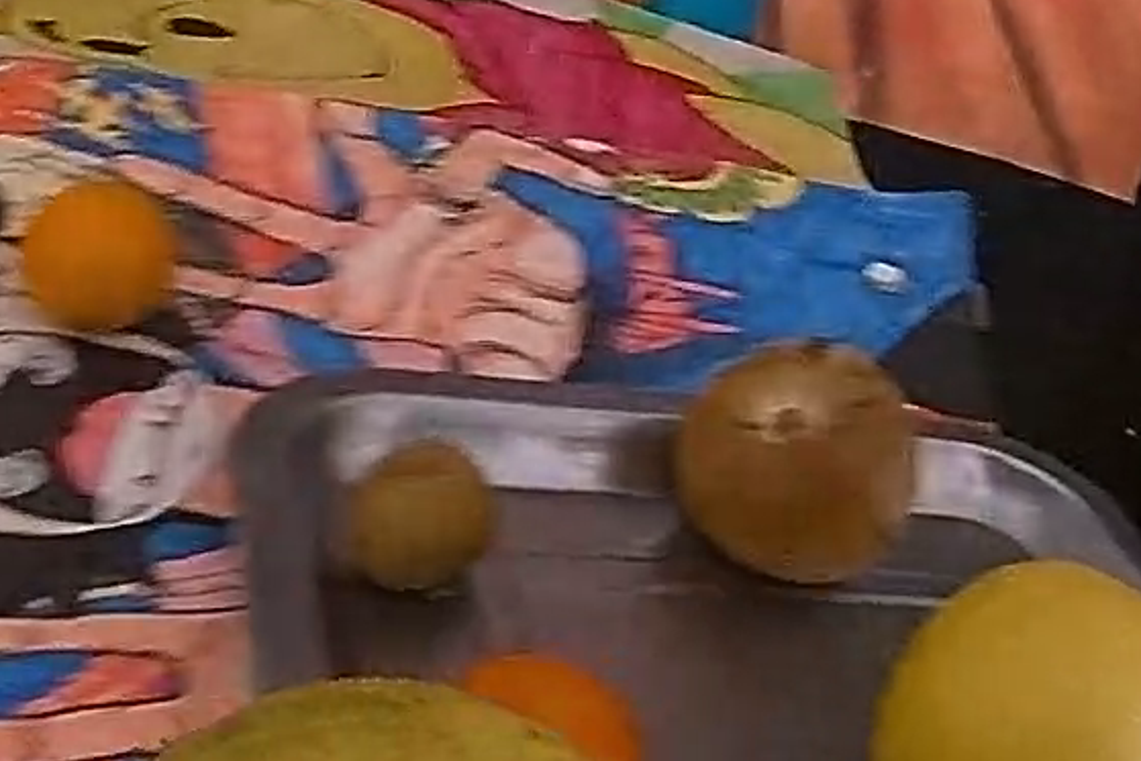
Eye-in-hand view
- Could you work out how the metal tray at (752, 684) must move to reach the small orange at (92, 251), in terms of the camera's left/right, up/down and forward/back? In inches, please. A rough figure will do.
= left by 5, up by 3, forward by 2
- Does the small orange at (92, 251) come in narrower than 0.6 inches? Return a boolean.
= false
